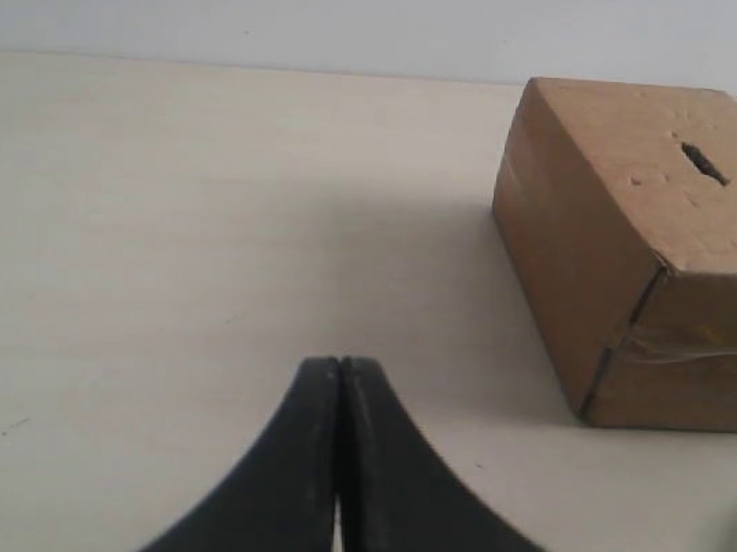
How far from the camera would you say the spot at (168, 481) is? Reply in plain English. 292 mm.
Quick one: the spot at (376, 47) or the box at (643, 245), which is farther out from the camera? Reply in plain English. The spot at (376, 47) is the farther one.
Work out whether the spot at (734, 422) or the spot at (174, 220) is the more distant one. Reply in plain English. The more distant is the spot at (174, 220).
